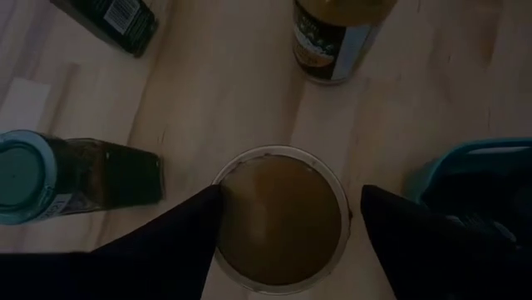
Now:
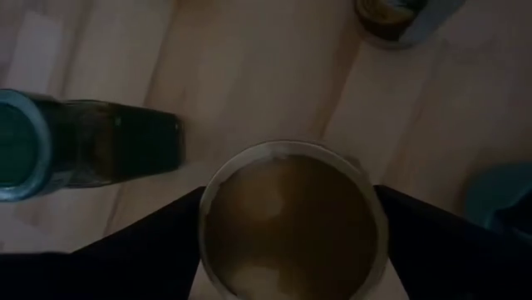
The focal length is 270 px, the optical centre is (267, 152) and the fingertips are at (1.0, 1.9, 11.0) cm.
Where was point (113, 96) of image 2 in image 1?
[101, 137]
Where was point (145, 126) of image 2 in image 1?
[130, 159]
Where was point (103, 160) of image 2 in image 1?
[96, 188]
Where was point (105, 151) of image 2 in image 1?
[98, 180]
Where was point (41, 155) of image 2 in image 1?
[48, 180]
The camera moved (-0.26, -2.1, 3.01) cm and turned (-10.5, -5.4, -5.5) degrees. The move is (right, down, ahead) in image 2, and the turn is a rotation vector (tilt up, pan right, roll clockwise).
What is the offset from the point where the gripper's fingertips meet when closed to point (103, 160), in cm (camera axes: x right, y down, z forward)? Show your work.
Match in image 1: (96, 188)
Lens distortion: small
Corrected for the turn = (96, 188) rotated by (10.5, 5.4, 5.5) degrees = (130, 123)
Disparity in y = 123 − 160 = -37 px
Pixels from centre = 123 − 152 = -29 px
Depth = (focal length × move down − pixels from centre × move ahead) ÷ disparity = (270 × (-2.1) − (-29) × 3.01) ÷ (-37) = (-567 − (-87.29)) ÷ (-37) = -479.71 ÷ (-37) = 13.0 cm
Right of the camera = (x − centre x) × depth ÷ focal length = (103 − 267) × 13.0 ÷ 270 = -7.9 cm
Down from the camera = (y − centre y) × depth ÷ focal length = (160 − 152) × 13.0 ÷ 270 = 0.4 cm
Offset = (right, down, depth) − fingertips = (-7.9, 0.4, 13.0) − (1.0, 1.9, 11.0) = (-8.9, -1.5, 2.0) cm
If I closed now, would that point be between the fingertips? no
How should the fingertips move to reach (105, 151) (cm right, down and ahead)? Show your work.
Match in image 1: (98, 180)
Lens distortion: small
Corrected for the turn = (98, 180) rotated by (10.5, 5.4, 5.5) degrees = (132, 116)
Disparity in y = 116 − 151 = -35 px
Pixels from centre = 116 − 152 = -36 px
Depth = (focal length × move down − pixels from centre × move ahead) ÷ disparity = (270 × (-2.1) − (-36) × 3.01) ÷ (-35) = (-567 − (-108.36)) ÷ (-35) = -458.64 ÷ (-35) = 13.1 cm
Right of the camera = (x − centre x) × depth ÷ focal length = (105 − 267) × 13.1 ÷ 270 = -7.9 cm
Down from the camera = (y − centre y) × depth ÷ focal length = (151 − 152) × 13.1 ÷ 270 = 0.0 cm
Offset = (right, down, depth) − fingertips = (-7.9, 0.0, 13.1) − (1.0, 1.9, 11.0) = (-8.9, -1.9, 2.1) cm
If I closed now, would that point be between the fingertips? no
